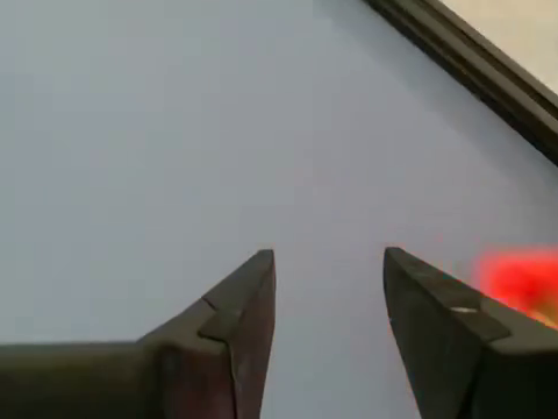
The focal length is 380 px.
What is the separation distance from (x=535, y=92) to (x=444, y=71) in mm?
52

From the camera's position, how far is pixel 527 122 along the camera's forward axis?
21.3 centimetres

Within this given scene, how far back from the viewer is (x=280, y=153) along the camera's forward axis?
221 mm

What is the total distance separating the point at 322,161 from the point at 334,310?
0.083 meters

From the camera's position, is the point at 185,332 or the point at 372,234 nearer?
the point at 185,332

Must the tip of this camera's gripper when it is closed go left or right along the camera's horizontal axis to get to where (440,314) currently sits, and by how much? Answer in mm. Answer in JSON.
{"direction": "right", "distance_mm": 17}

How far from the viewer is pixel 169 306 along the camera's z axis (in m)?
0.200

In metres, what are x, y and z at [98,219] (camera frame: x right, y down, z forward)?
(-0.101, 0.006, 0.216)

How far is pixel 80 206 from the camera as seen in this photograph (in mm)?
218

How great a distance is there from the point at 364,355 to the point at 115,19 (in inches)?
10.20

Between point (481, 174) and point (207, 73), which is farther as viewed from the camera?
point (207, 73)

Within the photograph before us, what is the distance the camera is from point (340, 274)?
0.656 ft

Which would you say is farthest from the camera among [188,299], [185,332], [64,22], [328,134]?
[64,22]

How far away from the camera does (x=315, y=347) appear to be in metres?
0.190

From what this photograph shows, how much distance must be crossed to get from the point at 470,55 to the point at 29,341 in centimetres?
29.0

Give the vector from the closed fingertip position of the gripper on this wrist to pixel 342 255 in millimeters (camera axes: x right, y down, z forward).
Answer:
(20, 6, 94)

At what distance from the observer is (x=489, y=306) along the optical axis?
69 millimetres

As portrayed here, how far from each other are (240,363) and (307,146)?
17.0cm

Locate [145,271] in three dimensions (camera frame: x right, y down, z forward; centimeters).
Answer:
(-7.1, 3.3, 20.6)

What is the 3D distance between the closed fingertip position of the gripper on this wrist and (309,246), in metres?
0.097

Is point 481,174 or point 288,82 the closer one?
point 481,174

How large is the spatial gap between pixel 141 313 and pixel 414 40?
0.751 feet

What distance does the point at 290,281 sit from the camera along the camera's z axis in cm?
20.1

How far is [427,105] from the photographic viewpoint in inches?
8.85

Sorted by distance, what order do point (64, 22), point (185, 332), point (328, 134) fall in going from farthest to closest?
point (64, 22) → point (328, 134) → point (185, 332)

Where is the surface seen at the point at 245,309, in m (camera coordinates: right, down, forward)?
(-0.006, 0.018, 0.070)

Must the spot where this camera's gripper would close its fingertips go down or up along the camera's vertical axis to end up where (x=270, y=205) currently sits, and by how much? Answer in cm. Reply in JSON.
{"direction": "up", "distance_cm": 2.1}
